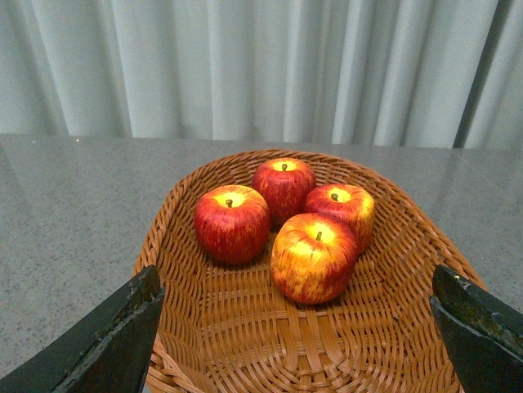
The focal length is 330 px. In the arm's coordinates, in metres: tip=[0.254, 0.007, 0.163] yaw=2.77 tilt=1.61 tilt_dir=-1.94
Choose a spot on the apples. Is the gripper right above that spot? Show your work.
Apples: pixel (315, 256)
Where the gripper would land: below the image
Offset right in the image: about 0.034 m
Offset up in the image: about 0.115 m
Image right, in the arm's axes = (cos(yaw), sin(yaw)) = (cos(2.77), sin(2.77)) = (-0.932, 0.363)
Image up, in the arm's axes = (-sin(yaw), cos(yaw)) = (-0.363, -0.932)
Move = offset right * image right + offset up * image up = 0.034 * (-0.932, 0.363) + 0.115 * (-0.363, -0.932) = (-0.073, -0.095) m
New position = tip + move = (0.254, 0.007) + (-0.073, -0.095) = (0.181, -0.088) m
Distance to move = sqrt((-0.073)^2 + (-0.095)^2) = 0.120 m
Lined up (within 0.02 m)? 0.120 >= 0.02, so no
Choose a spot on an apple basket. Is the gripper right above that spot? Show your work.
Apple basket: pixel (246, 345)
Where the gripper would land: below the image
Offset right in the image: about -0.016 m
Offset up in the image: about 0.083 m
Image right, in the arm's axes = (cos(yaw), sin(yaw)) = (cos(2.77), sin(2.77)) = (-0.932, 0.363)
Image up, in the arm's axes = (-sin(yaw), cos(yaw)) = (-0.363, -0.932)
Move = offset right * image right + offset up * image up = -0.016 * (-0.932, 0.363) + 0.083 * (-0.363, -0.932) = (-0.015, -0.083) m
New position = tip + move = (0.254, 0.007) + (-0.015, -0.083) = (0.239, -0.076) m
Distance to move = sqrt((-0.015)^2 + (-0.083)^2) = 0.084 m
Lined up (within 0.02 m)? 0.084 >= 0.02, so no
